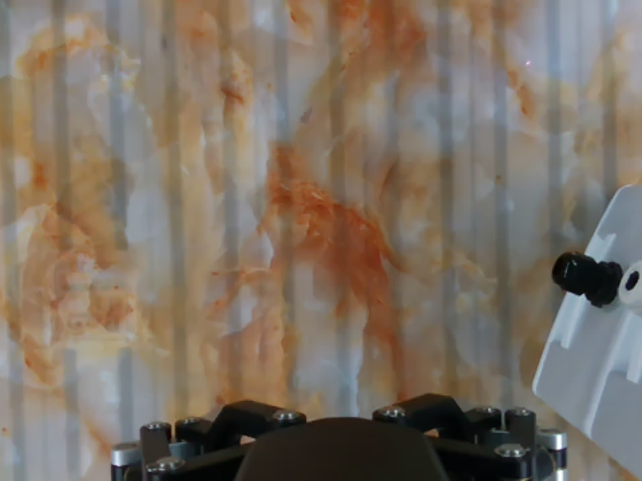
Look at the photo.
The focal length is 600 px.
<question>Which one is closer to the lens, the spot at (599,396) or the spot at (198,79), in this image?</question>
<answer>spot at (599,396)</answer>
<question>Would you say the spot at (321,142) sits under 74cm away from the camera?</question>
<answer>yep</answer>
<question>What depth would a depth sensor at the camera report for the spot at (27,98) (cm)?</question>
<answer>44.7</answer>
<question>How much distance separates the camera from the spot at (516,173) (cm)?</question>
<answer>44.2</answer>
